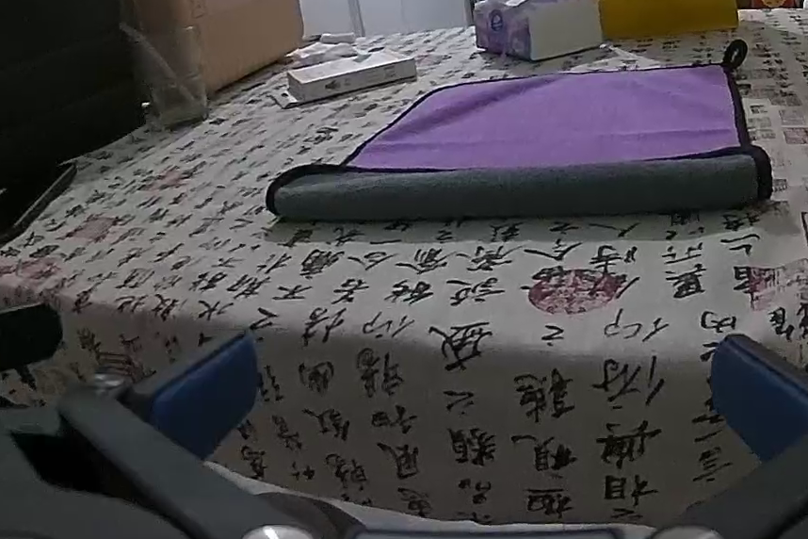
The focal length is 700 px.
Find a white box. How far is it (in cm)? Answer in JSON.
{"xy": [524, 20], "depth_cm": 75.0}
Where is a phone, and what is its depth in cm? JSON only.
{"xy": [16, 207], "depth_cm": 51.5}
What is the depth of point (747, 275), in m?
0.303
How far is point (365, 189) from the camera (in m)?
0.417
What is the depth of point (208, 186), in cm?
52.5
